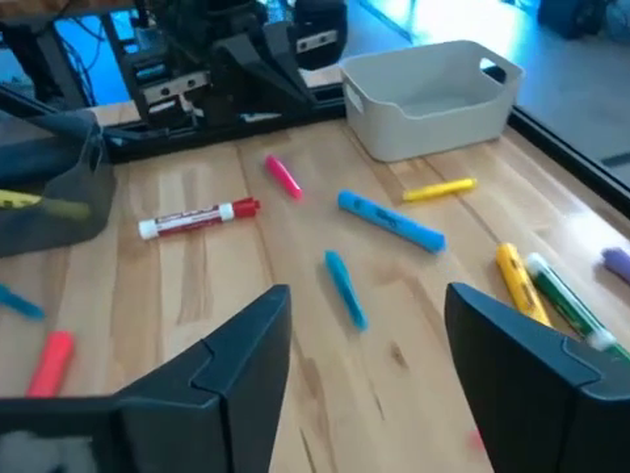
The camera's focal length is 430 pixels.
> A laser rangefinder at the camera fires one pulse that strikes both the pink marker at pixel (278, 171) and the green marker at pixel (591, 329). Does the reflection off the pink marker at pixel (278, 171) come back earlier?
No
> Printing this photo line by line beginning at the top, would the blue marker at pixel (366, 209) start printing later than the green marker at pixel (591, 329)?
No
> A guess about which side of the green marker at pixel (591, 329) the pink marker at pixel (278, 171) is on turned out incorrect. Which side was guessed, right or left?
Right
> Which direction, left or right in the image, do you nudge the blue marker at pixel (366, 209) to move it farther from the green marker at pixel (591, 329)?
Left
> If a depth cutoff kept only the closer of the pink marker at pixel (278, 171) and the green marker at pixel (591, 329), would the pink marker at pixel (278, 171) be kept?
No
